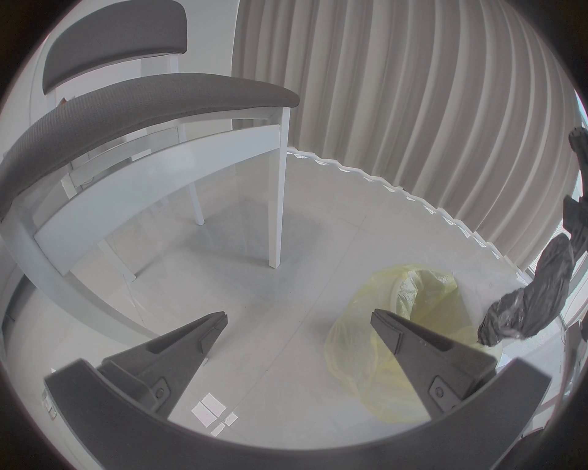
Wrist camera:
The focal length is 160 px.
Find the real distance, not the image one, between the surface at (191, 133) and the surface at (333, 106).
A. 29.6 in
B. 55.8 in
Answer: B
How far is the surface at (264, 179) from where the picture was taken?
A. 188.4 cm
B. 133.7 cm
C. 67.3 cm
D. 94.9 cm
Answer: D
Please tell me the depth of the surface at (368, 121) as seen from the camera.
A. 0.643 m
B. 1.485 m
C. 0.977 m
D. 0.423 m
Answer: C
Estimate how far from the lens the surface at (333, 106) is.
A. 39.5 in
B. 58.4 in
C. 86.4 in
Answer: A
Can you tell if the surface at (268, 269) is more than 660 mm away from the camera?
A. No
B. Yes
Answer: A
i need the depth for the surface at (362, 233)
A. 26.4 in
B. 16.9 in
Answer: A
